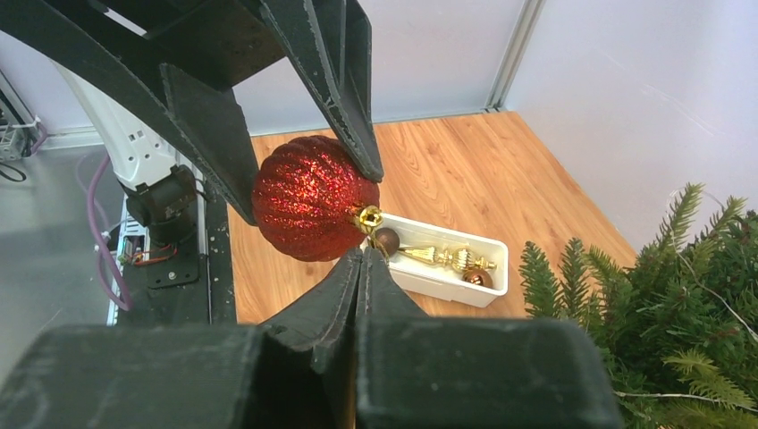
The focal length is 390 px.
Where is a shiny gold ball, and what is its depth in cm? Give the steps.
Pixel: (477, 276)
Endpoints: (464, 272), (492, 280)
Size in pixels = √((492 − 464)² + (280 − 272)²) = 29 px
Physical size ≈ 4.4 cm
Distance from the camera = focal length × physical size / size in pixels = 390 × 4.4 / 29 = 59.2 cm
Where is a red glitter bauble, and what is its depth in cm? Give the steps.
Pixel: (314, 191)
Endpoints: (268, 240), (354, 163)
Size in pixels = √((354 − 268)² + (240 − 163)²) = 115 px
Physical size ≈ 4.9 cm
Distance from the camera = focal length × physical size / size in pixels = 390 × 4.9 / 115 = 16.6 cm
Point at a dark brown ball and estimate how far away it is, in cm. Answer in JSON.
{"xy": [388, 237], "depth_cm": 61.3}
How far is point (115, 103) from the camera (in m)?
0.427
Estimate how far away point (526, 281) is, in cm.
36.5
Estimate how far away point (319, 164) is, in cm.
15.8
